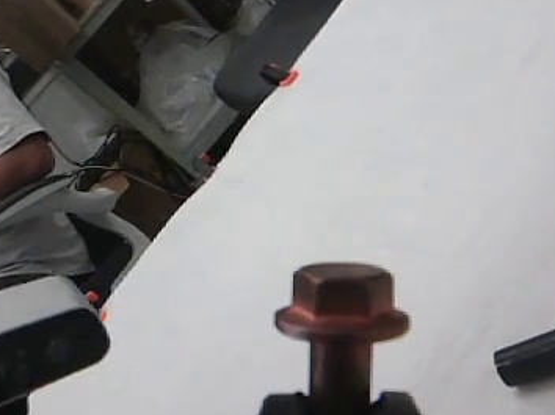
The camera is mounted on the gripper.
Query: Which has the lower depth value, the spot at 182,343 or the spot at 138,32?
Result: the spot at 182,343
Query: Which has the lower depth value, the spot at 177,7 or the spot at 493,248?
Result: the spot at 493,248
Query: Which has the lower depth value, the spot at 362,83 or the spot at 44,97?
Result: the spot at 362,83
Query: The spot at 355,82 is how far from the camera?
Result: 64.6 cm
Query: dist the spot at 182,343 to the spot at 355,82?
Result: 25.7 cm
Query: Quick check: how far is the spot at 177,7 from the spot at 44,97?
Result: 37.5 cm
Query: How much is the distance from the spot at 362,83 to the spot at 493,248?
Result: 26.4 cm
